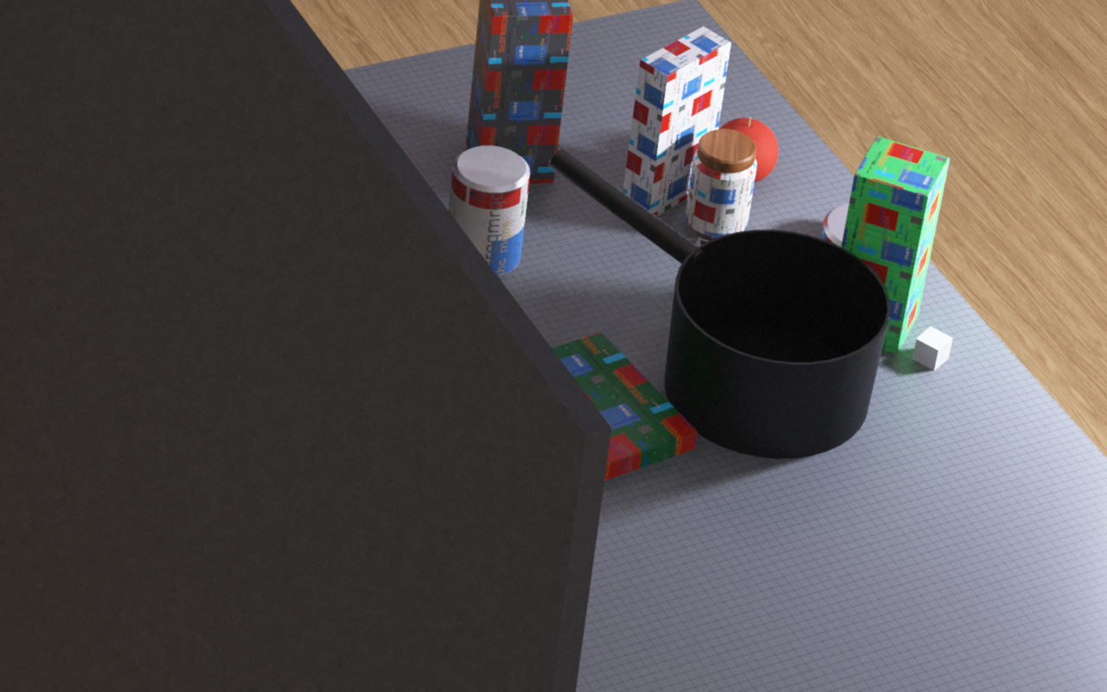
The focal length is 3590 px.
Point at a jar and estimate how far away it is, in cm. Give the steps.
Position in the image: (721, 182)
Endpoints: (691, 178), (752, 188)
Size in pixels = √((752 - 691)² + (188 - 178)²) = 62 px
Actual size ≈ 6.1 cm
Depth = focal length · actual size / size in pixels = 3590 · 6.1 / 62 = 353.2 cm
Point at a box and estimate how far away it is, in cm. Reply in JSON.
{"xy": [674, 117], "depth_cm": 350.6}
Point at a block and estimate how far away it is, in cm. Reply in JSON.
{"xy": [932, 349], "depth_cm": 341.7}
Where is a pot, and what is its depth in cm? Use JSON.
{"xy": [765, 318], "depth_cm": 344.6}
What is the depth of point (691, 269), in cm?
335.5
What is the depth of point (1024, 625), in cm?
316.1
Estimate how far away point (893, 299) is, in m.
3.40
